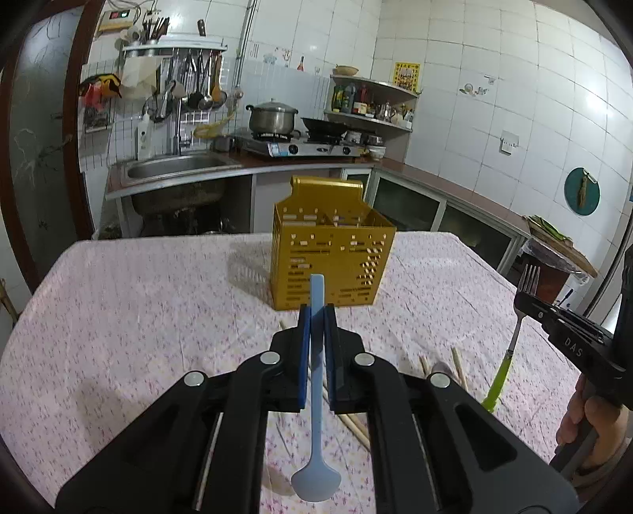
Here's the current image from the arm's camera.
A string stretched from the spot at (274, 57) to the spot at (485, 286) would measure 1.686 m.
Measured from the camera, the spot at (479, 150) is 1.436 m away.
Of the pair the spot at (316, 230) and the spot at (485, 286), the one farther out is the spot at (485, 286).
The range from the camera to the spot at (274, 57) is 1.214 m.
Measured from the camera, the spot at (421, 357) is 0.282 m away.
